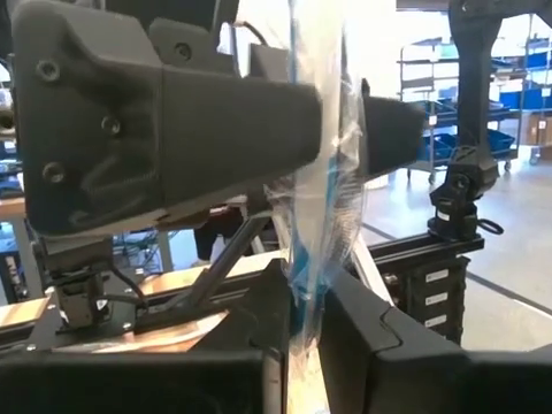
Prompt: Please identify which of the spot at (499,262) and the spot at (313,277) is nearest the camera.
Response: the spot at (313,277)

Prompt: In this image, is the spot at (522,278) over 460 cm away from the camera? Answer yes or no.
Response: no

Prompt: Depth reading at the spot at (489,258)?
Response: approx. 265.9 cm

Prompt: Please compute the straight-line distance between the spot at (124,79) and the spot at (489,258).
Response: approx. 303.6 cm

